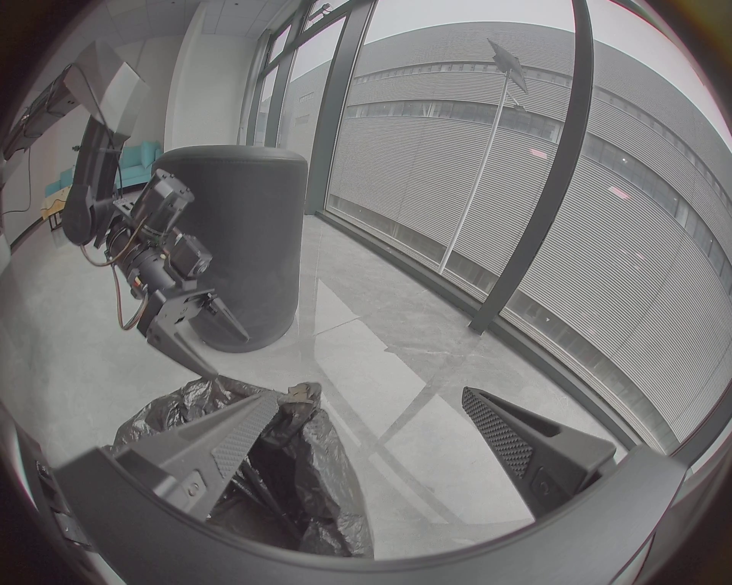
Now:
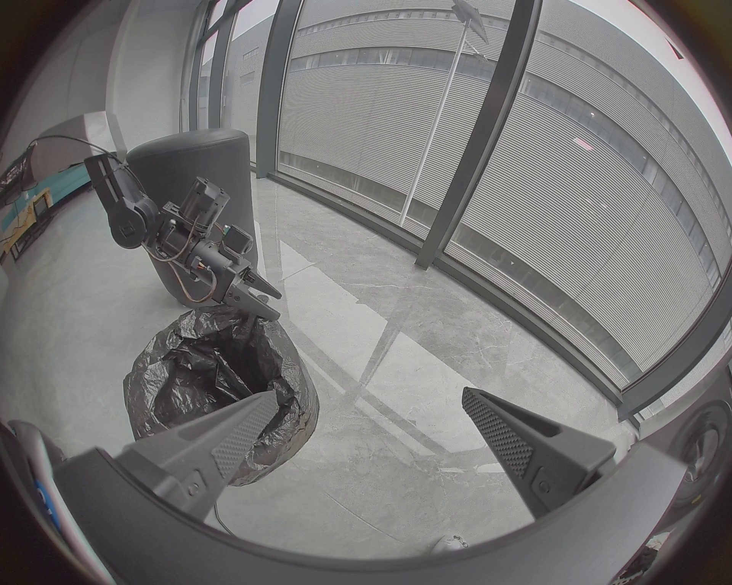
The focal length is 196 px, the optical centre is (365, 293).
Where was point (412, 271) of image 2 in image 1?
[466, 336]
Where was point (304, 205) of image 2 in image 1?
[350, 248]
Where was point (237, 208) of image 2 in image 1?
[283, 241]
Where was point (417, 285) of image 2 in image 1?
[472, 353]
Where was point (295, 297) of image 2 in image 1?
[334, 357]
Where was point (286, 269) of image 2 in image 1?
[327, 319]
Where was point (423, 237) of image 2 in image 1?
[478, 296]
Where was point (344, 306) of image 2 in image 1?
[392, 376]
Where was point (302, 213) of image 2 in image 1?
[348, 257]
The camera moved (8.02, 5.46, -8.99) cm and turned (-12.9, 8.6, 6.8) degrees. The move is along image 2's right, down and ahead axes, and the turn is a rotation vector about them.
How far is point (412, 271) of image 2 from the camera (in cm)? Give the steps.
Same point in image 1: (466, 336)
Lens distortion: too large to triangulate
Depth by eye ~ 84.5 cm
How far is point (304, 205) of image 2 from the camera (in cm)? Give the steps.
Same point in image 1: (350, 248)
Lens distortion: small
Corrected for the turn = (350, 248) rotated by (12.9, -8.6, -6.8) degrees = (309, 200)
Parallax in x = 309 - 304 = 5 px, too small to triangulate
Depth by eye ~ 112.8 cm
